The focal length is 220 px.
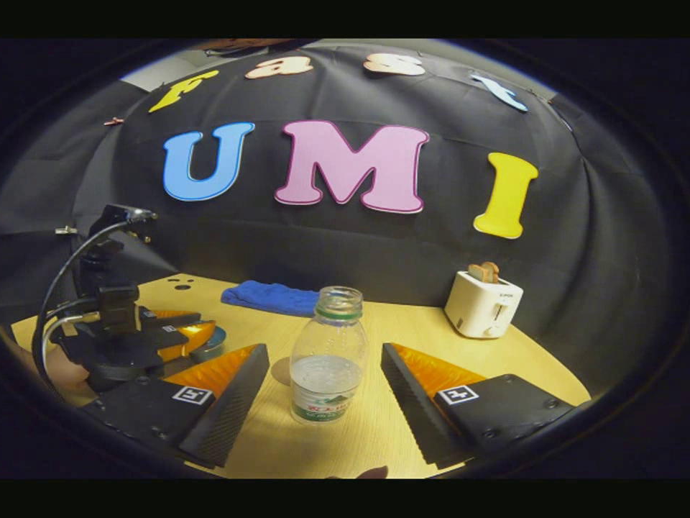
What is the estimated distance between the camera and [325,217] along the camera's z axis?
1.881 ft

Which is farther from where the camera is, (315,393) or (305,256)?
(305,256)

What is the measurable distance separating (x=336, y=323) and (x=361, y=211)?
45.0 centimetres

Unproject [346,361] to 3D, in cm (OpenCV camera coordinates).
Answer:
(0.3, 9.3, 15.8)

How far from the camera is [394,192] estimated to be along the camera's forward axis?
1.740 feet

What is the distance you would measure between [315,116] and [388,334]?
0.670 m

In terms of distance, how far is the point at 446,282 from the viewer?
62.4cm

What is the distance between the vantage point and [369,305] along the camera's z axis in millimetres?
647

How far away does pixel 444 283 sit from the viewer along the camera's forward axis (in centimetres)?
62.6

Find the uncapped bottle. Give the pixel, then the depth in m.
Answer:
(328, 363), 0.156 m

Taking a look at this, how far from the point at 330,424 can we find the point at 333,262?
0.487 metres

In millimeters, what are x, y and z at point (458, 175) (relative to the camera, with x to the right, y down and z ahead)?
(318, -266, 490)

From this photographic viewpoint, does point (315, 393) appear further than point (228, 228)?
No

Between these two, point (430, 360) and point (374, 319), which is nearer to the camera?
point (430, 360)

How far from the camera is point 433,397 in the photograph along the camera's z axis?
69 millimetres

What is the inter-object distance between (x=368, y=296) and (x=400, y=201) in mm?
338

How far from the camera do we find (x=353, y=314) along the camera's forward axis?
16.1 centimetres

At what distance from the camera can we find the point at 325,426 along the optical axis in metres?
0.196
